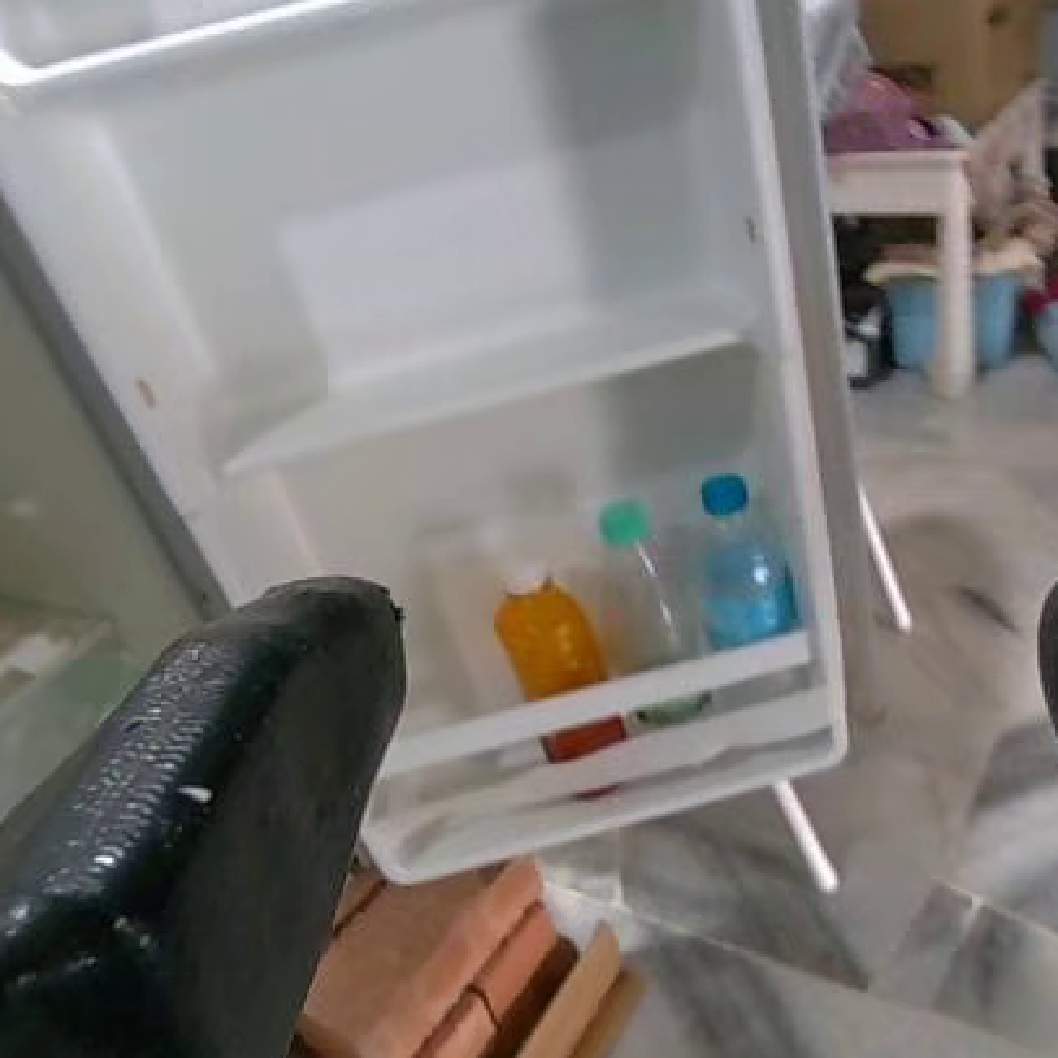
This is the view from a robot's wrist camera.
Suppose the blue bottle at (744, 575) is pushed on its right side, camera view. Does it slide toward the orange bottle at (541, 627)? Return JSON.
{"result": "yes"}

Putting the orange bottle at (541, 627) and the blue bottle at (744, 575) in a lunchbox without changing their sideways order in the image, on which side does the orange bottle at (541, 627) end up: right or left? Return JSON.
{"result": "left"}

